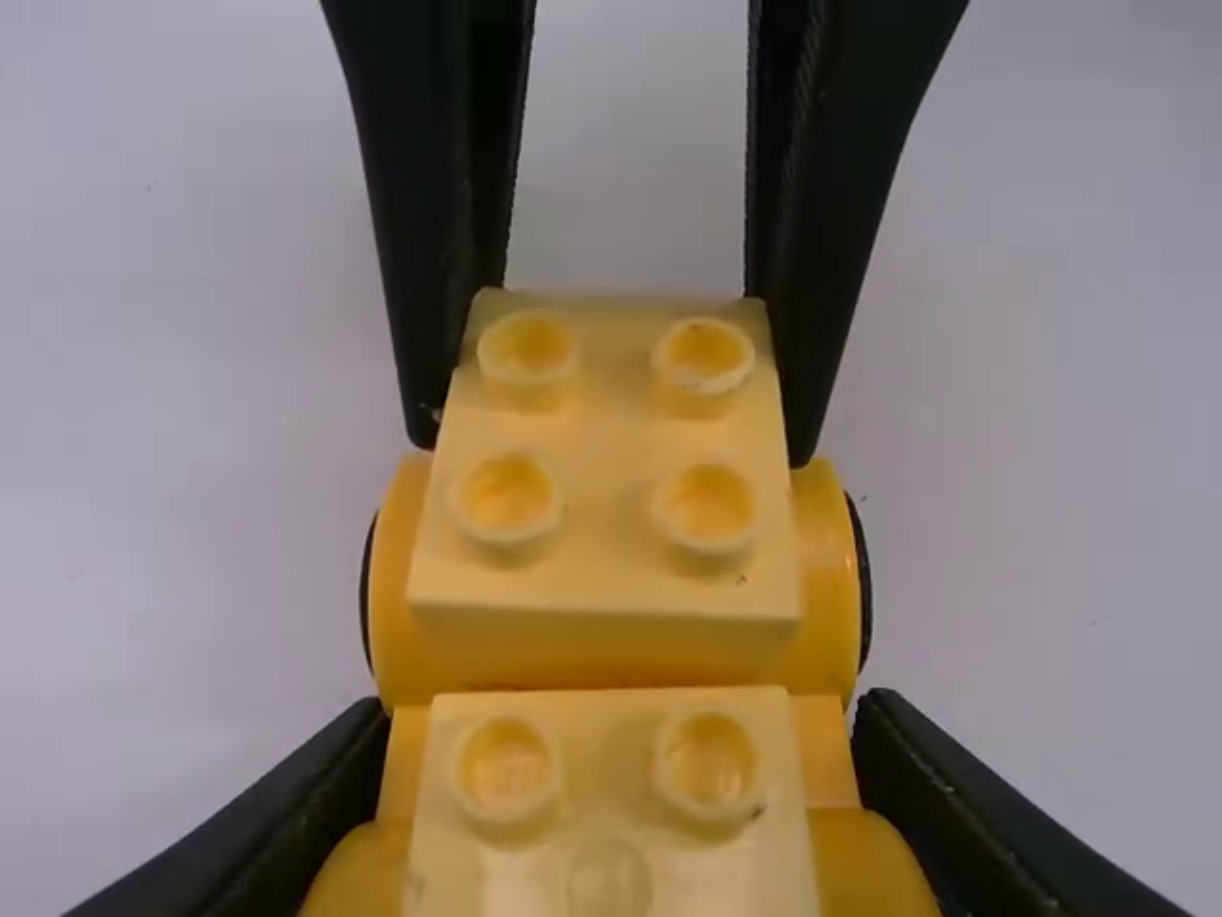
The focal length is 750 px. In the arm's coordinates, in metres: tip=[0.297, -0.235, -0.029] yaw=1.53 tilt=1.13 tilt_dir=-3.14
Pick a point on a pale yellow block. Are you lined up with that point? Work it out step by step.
Pale yellow block: at (608, 805)
Where the gripper would land if it went straight down: (631, 736)
Error right in the image ≈ 0.001 m
Error up in the image ≈ -0.017 m
Image right, in the arm's axes = (cos(yaw), sin(yaw)) = (cos(1.53), sin(1.53)) = (0.041, 0.999)
Image up, in the arm's axes = (-sin(yaw), cos(yaw)) = (-0.999, 0.041)
Move = error right · image right + error up · image up = 0.001 · (0.041, 0.999) + (-0.017) · (-0.999, 0.041) = (0.017, 0.000) m
New position = tip + move = (0.297, -0.235) + (0.017, 0.000) = (0.314, -0.235) m
Length of the move = √(0.017² + 0.000²) = 0.017 m
Lined up (within 0.02 m)? 0.017 < 0.02, so yes
